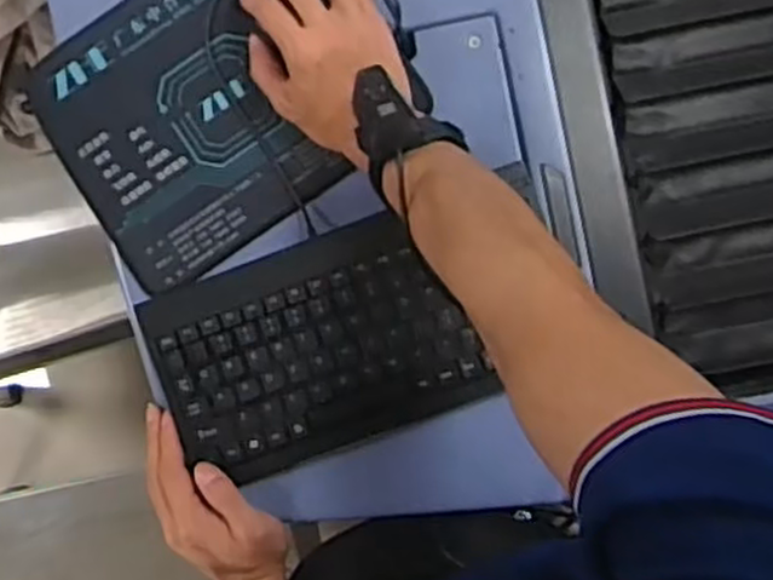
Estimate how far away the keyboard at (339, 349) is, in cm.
64.4
